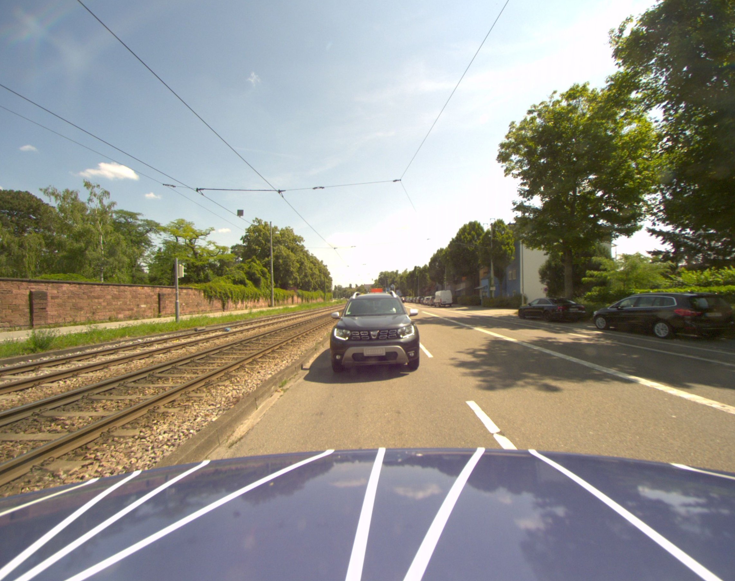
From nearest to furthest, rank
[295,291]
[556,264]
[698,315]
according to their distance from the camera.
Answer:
[698,315], [556,264], [295,291]

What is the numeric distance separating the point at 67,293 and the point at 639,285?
33.6 m

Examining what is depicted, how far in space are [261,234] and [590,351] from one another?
2213 inches

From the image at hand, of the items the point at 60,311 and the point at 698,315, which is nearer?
the point at 698,315

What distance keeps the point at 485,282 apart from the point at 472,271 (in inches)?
154

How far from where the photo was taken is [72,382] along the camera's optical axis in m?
6.14

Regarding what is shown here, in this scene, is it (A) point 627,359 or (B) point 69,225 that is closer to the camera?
(A) point 627,359

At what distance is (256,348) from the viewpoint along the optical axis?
32.7 feet

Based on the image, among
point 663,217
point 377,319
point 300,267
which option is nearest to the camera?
point 377,319

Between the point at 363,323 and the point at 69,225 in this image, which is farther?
the point at 69,225

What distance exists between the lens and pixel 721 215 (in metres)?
10.2

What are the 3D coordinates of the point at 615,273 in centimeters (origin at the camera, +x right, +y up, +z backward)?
(1772, 122, -2001)

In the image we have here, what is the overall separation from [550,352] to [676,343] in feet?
18.6

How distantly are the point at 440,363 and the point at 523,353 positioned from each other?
2570 mm

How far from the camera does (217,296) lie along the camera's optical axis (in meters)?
26.6

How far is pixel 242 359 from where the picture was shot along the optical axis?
833cm

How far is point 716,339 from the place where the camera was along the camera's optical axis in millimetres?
9294

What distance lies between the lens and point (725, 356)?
7399 mm

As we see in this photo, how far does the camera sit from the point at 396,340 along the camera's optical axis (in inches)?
217

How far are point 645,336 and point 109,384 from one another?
55.3 ft

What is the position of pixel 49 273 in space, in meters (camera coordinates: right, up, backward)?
(-34.68, 1.81, -34.05)

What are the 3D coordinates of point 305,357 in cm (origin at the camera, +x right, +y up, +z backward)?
(-159, -177, -769)

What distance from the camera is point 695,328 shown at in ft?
29.0
